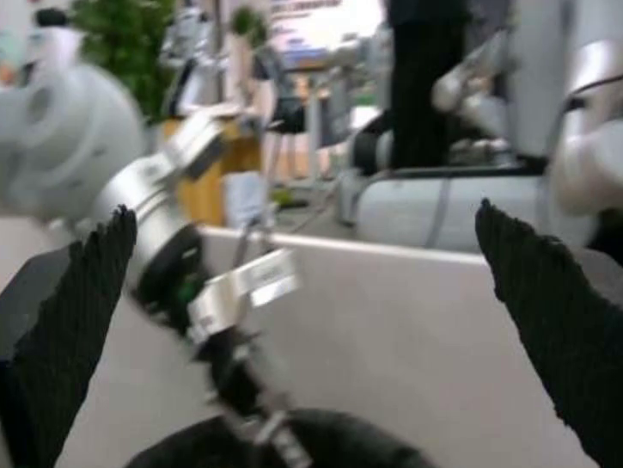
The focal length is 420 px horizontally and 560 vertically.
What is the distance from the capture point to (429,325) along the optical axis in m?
0.504

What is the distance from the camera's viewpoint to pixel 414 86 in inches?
69.65

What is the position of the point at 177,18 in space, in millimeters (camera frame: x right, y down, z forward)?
(-1278, -1538, 3861)

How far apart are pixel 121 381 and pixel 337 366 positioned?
0.336 metres

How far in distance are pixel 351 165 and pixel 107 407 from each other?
1879 mm

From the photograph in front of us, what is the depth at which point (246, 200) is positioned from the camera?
7.711 feet

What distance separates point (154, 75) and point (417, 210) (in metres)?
3.335

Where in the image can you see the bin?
[352, 449]

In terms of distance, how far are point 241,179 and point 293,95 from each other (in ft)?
3.647

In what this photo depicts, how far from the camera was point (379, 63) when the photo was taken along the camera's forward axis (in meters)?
2.452

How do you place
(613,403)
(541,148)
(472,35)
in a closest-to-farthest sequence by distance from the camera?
(613,403) < (541,148) < (472,35)

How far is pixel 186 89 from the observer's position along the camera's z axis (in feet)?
12.077

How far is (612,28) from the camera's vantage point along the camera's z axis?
29.76 inches

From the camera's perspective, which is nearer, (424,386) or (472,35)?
(424,386)

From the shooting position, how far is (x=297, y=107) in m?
3.228

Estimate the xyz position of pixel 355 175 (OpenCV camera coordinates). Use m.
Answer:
(0.236, -0.242, 2.349)

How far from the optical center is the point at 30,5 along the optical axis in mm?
3272

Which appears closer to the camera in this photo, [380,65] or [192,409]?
[192,409]
